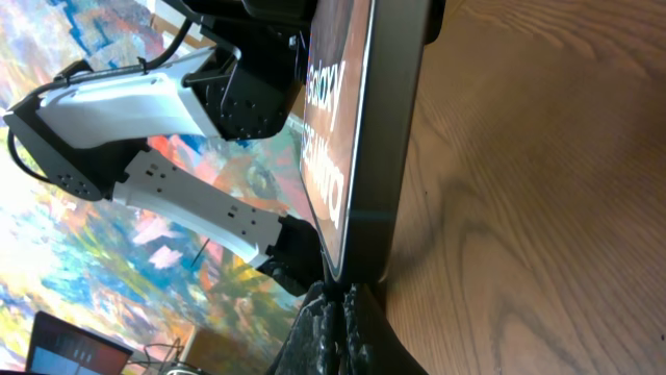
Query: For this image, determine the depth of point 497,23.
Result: It's about 58.9 centimetres away.
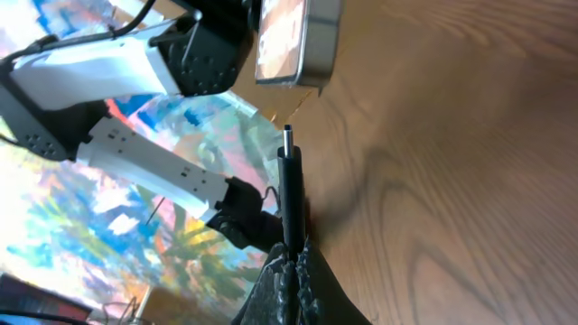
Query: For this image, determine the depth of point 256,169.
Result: It's about 113.3 centimetres away.
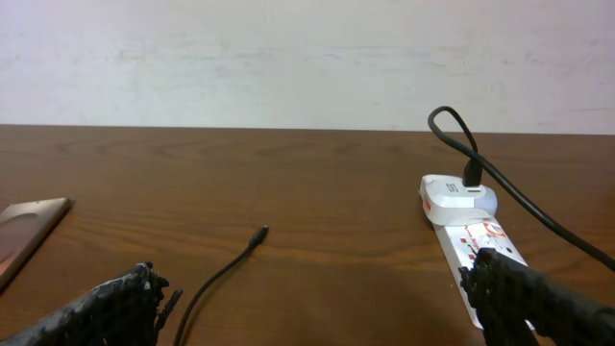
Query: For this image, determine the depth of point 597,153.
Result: It's about 49.0 centimetres away.
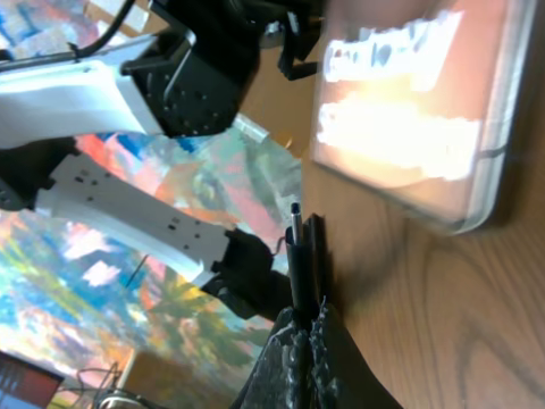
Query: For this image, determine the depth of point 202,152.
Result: It's about 104.7 centimetres away.
